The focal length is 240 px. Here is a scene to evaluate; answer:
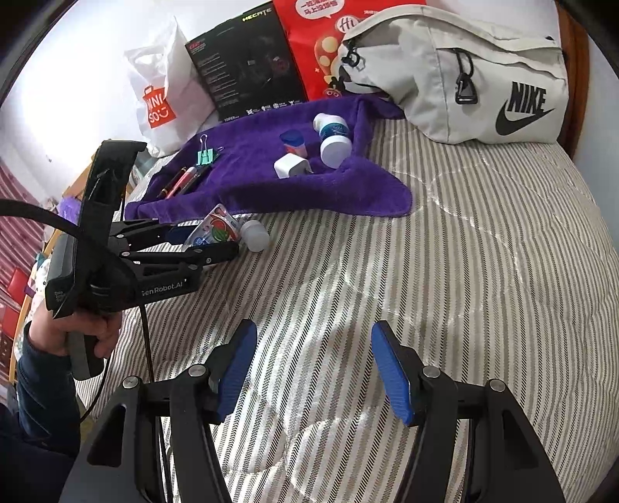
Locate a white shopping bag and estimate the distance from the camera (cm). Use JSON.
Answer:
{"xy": [163, 97], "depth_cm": 32.4}

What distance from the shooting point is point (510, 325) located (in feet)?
0.40

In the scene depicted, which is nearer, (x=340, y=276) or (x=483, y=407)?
(x=483, y=407)

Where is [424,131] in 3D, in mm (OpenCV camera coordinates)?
(139, -167, 244)

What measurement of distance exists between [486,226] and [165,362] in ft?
1.03

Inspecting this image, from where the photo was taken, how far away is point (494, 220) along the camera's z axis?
16.7 cm

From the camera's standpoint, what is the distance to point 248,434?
0.13 meters

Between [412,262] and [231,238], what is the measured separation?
16.1cm

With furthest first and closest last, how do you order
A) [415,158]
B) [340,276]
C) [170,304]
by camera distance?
1. [415,158]
2. [170,304]
3. [340,276]

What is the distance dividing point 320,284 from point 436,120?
23.0cm

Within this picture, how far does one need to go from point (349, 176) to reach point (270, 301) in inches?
4.67

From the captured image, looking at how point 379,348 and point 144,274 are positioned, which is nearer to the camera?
point 379,348

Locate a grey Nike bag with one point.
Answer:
(484, 74)

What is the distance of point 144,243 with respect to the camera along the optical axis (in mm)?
185

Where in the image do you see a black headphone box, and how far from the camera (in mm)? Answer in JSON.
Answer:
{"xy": [248, 66], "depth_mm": 318}

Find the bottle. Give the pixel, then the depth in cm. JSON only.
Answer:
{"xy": [215, 230], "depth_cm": 20.8}

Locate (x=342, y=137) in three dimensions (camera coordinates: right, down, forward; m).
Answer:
(0.030, -0.130, 0.221)

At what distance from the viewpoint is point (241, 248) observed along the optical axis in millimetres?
224

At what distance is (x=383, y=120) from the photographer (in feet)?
0.97

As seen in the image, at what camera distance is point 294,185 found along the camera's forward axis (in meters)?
0.20

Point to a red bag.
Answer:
(310, 47)

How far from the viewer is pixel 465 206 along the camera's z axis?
182mm
